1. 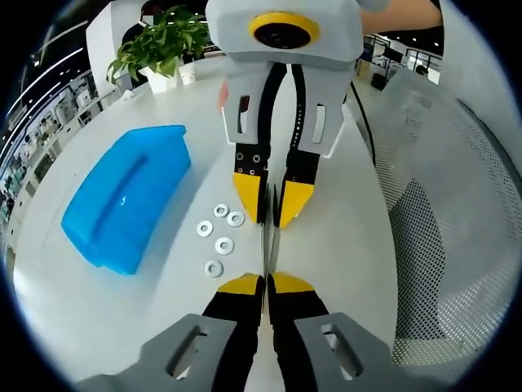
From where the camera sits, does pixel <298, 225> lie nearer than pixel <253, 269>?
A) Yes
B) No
B) No
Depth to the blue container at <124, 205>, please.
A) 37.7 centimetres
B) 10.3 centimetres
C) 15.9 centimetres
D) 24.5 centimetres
B) 10.3 centimetres
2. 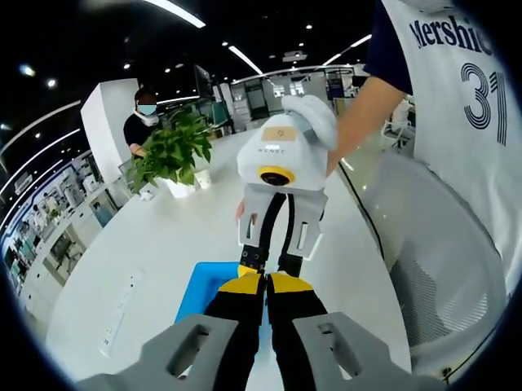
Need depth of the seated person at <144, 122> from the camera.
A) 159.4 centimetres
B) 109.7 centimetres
B) 109.7 centimetres
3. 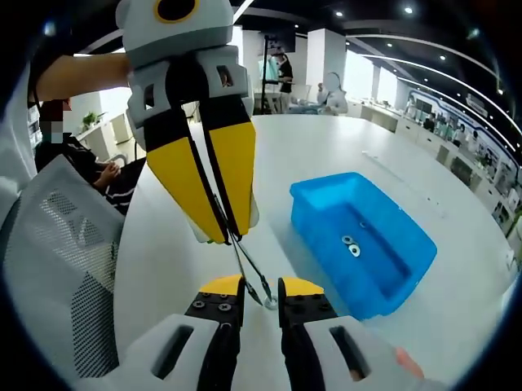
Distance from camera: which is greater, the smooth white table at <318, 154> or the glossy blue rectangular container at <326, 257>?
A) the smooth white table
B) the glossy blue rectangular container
A) the smooth white table
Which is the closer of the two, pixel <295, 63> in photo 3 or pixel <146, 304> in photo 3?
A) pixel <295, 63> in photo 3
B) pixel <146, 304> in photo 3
B) pixel <146, 304> in photo 3
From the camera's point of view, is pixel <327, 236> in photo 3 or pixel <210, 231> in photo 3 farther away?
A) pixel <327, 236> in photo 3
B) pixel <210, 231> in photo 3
A) pixel <327, 236> in photo 3
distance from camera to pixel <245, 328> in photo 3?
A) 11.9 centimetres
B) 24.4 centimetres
A) 11.9 centimetres
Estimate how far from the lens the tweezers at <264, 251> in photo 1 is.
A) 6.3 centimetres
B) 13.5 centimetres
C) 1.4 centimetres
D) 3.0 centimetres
B) 13.5 centimetres
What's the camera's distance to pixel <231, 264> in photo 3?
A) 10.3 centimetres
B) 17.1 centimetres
B) 17.1 centimetres
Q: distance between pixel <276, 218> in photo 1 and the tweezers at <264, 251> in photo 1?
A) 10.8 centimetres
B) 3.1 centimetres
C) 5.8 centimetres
B) 3.1 centimetres
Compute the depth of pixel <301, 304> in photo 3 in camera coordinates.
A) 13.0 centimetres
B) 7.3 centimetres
B) 7.3 centimetres
